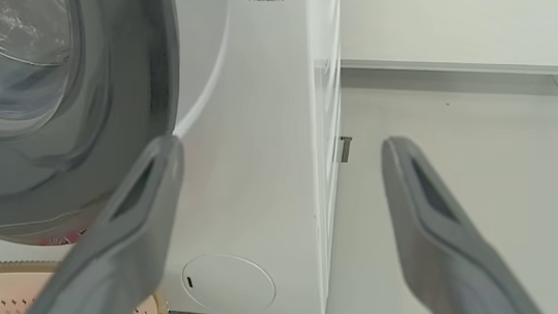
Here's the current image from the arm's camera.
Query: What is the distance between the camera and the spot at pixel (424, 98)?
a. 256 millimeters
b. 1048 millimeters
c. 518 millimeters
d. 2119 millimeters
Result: b
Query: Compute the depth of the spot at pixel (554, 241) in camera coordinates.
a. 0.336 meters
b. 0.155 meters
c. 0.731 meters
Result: c
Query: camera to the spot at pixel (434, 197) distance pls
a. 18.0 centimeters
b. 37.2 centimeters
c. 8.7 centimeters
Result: c
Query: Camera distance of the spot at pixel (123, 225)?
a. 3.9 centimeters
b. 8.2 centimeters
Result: b
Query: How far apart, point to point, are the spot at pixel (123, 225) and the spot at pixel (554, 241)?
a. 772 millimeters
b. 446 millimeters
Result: a
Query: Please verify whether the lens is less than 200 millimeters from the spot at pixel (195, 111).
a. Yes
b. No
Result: b
